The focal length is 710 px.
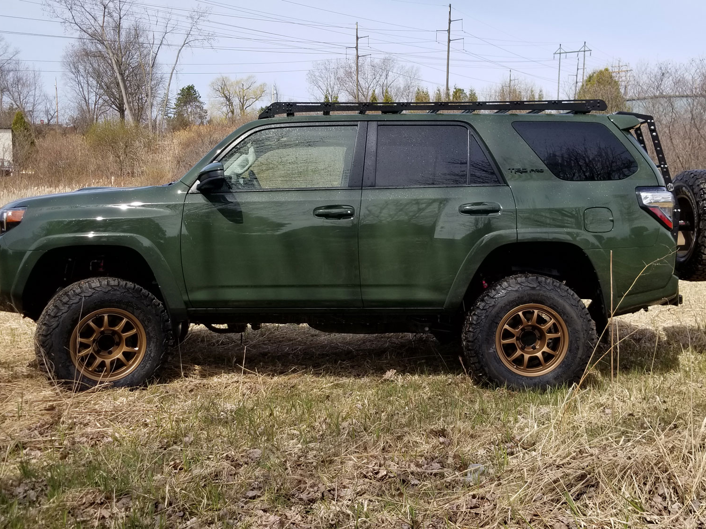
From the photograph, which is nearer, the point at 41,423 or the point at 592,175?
the point at 41,423

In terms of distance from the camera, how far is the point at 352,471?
3.37 metres

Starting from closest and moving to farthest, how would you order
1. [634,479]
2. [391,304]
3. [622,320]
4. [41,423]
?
[634,479] → [41,423] → [391,304] → [622,320]

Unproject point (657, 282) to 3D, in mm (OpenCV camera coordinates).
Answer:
(2011, 118, 4693)

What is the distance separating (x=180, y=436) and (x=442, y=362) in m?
2.51

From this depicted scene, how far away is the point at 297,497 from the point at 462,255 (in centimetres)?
208

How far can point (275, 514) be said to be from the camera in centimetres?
301

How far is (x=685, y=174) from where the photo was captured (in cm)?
538

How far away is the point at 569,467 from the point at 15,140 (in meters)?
36.6

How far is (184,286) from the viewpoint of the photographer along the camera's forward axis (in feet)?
15.3

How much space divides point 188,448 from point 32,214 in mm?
2053

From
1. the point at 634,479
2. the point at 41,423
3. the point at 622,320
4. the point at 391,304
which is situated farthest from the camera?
the point at 622,320

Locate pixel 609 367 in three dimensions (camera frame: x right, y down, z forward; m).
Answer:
(1.95, 0.79, 5.40)

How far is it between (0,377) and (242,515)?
2819 mm

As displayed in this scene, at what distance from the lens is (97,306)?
182 inches

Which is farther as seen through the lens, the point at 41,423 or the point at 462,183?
the point at 462,183

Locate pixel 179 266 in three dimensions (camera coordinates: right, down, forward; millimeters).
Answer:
(-1146, 15, 4656)

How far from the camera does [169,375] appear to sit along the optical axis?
17.0 ft

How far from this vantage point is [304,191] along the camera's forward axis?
15.4 ft

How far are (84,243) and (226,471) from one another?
205 cm

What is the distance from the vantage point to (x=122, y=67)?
161 ft

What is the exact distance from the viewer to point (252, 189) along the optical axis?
15.5 ft

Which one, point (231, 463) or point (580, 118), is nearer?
point (231, 463)
